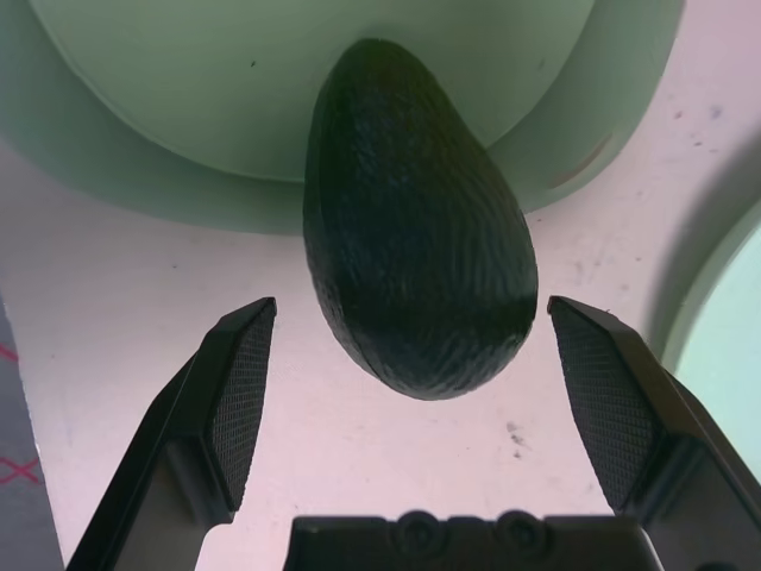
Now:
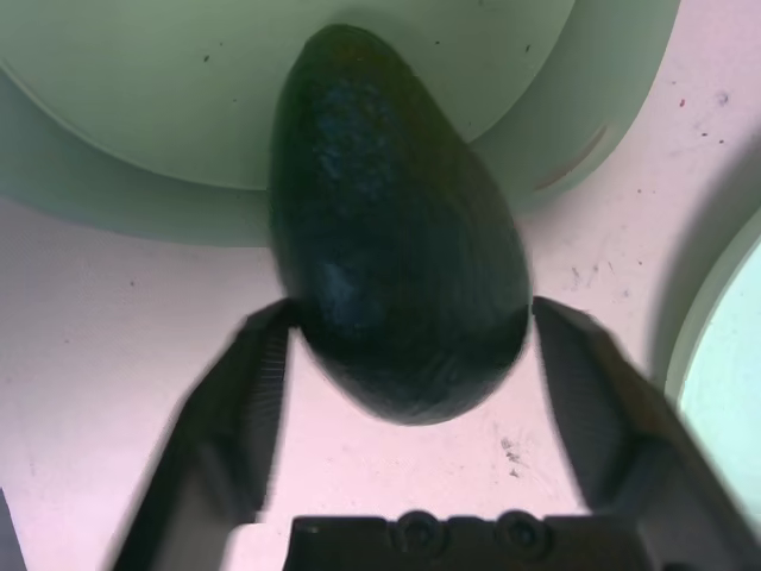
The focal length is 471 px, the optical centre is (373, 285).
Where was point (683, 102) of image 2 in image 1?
[679, 114]
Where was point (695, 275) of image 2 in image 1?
[688, 272]
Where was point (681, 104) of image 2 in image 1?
[678, 115]
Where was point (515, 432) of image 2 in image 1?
[520, 416]
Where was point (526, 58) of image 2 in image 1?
[540, 71]
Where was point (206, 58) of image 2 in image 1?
[253, 64]
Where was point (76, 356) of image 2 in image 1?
[117, 334]
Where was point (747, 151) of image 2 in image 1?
[736, 160]
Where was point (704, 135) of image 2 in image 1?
[698, 144]
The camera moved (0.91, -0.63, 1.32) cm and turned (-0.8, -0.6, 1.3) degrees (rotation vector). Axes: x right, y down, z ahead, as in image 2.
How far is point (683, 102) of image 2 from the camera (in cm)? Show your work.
In image 1: (679, 114)
Lens distortion: small
With the camera's turn undone = (679, 114) rotated by (0.8, 0.6, -1.3) degrees = (684, 98)
Disparity in y = 98 − 102 = -4 px, too small to triangulate
Estimated depth ≈ 13.7 cm
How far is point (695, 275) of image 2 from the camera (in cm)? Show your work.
In image 1: (688, 272)
Lens distortion: small
With the camera's turn undone = (688, 272) rotated by (0.8, 0.6, -1.3) degrees = (695, 258)
Disparity in y = 258 − 275 = -17 px
Pixels from centre = 258 − 285 = -27 px
Depth = (focal length × move down − pixels from centre × move ahead) / disparity = (471 × (-0.63) − (-27) × 1.32) / (-17) = (-296.73 − (-35.64)) / (-17) = -261.09 / (-17) = 15.4 cm
